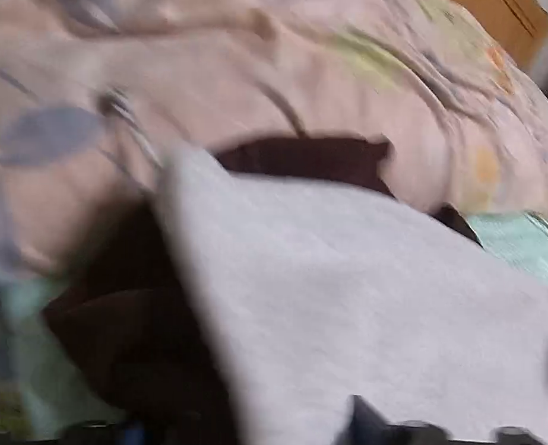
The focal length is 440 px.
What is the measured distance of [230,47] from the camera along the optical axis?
0.907 ft

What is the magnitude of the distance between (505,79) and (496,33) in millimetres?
648

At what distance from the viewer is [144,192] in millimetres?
215

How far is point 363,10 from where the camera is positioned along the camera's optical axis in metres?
0.439

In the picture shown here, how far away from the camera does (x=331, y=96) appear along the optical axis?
328mm

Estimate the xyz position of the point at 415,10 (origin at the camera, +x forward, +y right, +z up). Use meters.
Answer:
(0.564, 0.201, 0.311)

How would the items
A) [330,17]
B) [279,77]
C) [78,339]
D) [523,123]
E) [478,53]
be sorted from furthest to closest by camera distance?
[523,123] → [478,53] → [330,17] → [279,77] → [78,339]

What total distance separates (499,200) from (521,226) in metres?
0.194

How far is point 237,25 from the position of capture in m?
0.290

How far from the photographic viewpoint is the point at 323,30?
0.358 metres

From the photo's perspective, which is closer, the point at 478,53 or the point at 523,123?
the point at 478,53

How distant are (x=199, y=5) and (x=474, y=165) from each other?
40.2cm

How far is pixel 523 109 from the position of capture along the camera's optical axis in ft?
2.695

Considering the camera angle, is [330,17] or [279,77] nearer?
[279,77]

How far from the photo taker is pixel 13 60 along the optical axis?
22.8 centimetres

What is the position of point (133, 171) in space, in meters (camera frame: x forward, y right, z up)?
(0.219, -0.071, 0.027)

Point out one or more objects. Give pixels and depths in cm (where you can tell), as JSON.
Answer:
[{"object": "floral duvet", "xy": [188, 54], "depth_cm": 26.2}, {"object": "folded grey garment", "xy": [342, 304]}]

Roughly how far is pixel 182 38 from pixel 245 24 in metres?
0.052
